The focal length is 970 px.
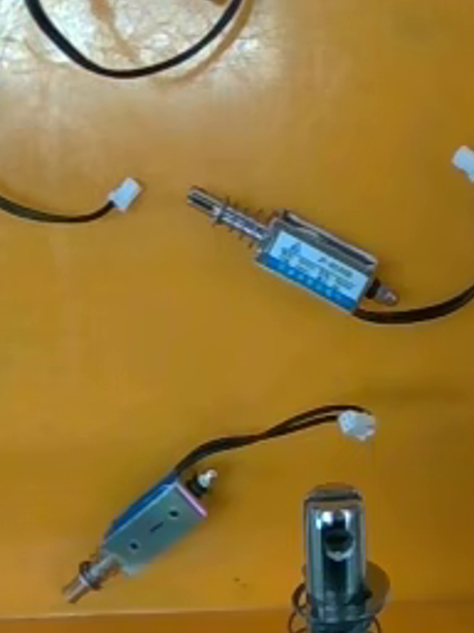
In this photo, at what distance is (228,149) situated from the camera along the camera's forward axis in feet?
0.855

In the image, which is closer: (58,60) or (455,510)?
(58,60)

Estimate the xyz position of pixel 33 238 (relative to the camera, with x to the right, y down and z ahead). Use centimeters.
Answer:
(-5.5, -2.2, 27.2)

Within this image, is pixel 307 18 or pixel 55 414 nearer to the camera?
pixel 307 18

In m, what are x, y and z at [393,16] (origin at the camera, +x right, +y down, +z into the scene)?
(0.041, -0.079, 0.247)

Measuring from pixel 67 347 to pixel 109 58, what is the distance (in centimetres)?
8.1

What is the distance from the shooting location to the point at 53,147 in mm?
265

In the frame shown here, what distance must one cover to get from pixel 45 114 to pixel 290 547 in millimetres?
141

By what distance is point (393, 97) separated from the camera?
0.829ft

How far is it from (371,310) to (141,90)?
0.281ft

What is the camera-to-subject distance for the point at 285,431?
27.7cm

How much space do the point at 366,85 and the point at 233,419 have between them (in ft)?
0.330

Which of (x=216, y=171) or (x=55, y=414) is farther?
(x=55, y=414)

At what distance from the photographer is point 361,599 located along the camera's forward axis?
0.099m

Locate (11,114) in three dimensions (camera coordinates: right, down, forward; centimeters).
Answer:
(-6.0, -5.4, 26.4)

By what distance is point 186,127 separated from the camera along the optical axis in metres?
0.260

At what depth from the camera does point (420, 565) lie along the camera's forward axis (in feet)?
0.937

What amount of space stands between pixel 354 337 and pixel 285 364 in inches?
0.82

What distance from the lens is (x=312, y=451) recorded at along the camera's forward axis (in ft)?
0.920

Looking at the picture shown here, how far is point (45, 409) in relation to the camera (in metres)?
0.285

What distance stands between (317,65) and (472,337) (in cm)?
8.6
